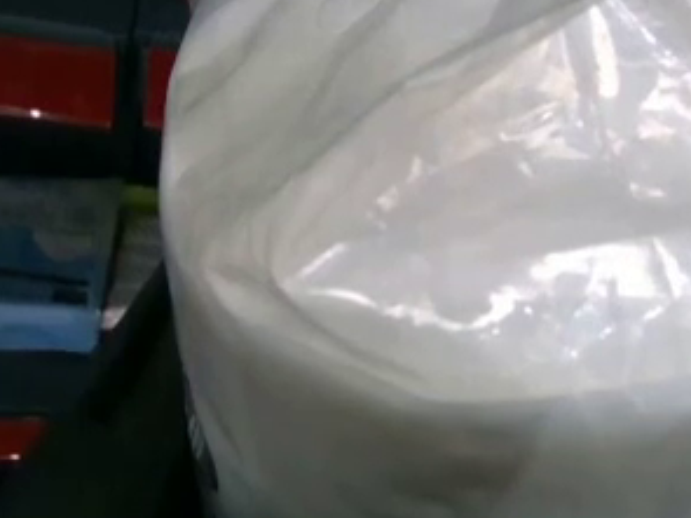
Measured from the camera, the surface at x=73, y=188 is 31 inches away.
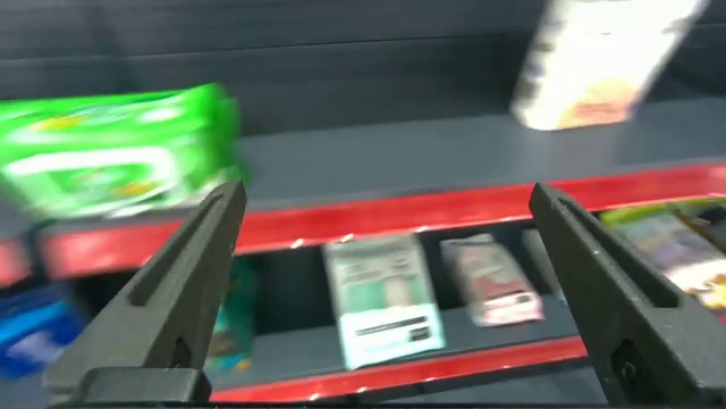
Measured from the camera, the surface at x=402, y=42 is 24 inches away.
